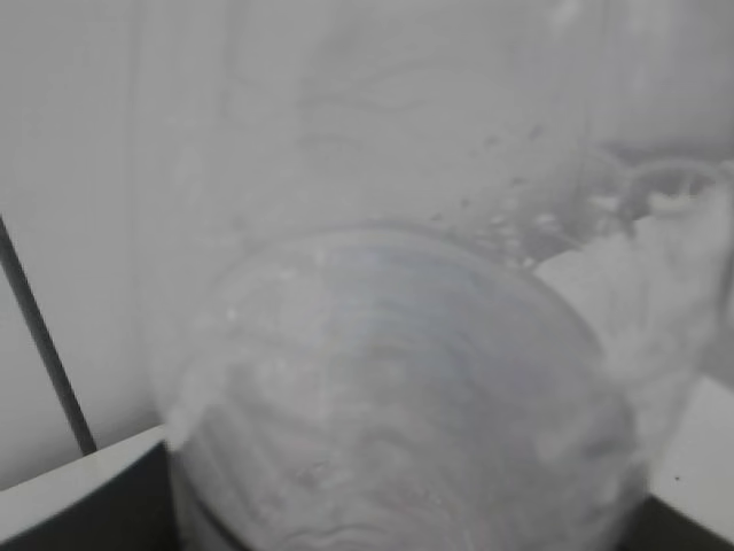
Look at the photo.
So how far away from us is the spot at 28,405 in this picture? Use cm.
28.4 cm.
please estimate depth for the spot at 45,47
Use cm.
24.8 cm.
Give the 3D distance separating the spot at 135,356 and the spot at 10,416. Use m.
0.064 m.
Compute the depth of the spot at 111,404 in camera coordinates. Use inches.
12.4 in.
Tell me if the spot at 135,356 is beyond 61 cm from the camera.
No.
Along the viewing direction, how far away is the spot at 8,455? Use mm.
285 mm.
